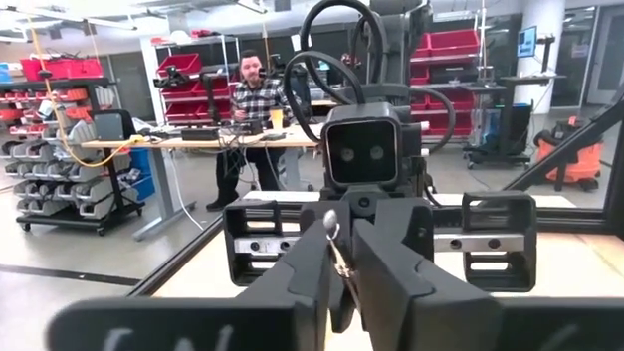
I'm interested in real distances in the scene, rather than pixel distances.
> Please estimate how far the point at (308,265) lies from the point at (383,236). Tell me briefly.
Close to 0.03 m.
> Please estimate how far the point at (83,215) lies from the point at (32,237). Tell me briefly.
Close to 0.55 m.
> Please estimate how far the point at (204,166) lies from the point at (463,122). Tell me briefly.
Close to 3.35 m.
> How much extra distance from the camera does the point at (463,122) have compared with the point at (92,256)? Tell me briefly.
Around 1.48 m, I think.
